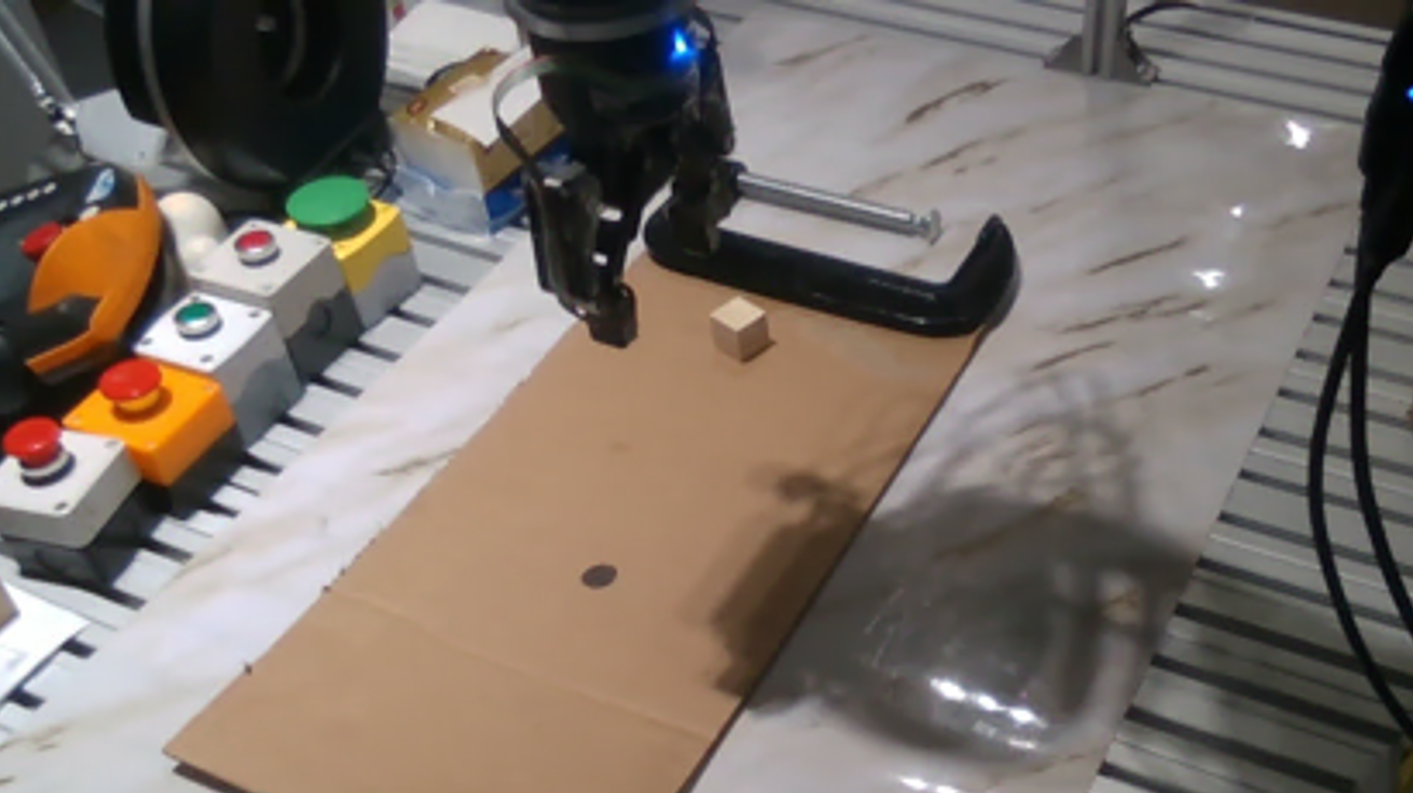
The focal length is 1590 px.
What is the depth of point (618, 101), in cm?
72.4
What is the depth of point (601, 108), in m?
0.727
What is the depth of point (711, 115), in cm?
82.3
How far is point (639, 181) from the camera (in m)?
0.764
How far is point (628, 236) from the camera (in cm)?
77.5
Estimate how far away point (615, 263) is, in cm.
78.0
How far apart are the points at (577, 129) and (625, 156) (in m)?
0.030
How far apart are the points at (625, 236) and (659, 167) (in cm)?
4.6
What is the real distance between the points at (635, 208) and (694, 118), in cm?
9.7
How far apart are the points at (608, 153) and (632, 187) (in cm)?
2.2
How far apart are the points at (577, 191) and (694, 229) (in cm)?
13.8
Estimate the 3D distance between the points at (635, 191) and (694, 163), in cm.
5.3
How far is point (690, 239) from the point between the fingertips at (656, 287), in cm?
4.3
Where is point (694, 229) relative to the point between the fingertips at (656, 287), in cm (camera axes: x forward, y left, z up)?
1.7, -1.8, 3.6
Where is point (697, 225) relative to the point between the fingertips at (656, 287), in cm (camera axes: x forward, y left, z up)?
1.4, -2.1, 3.7
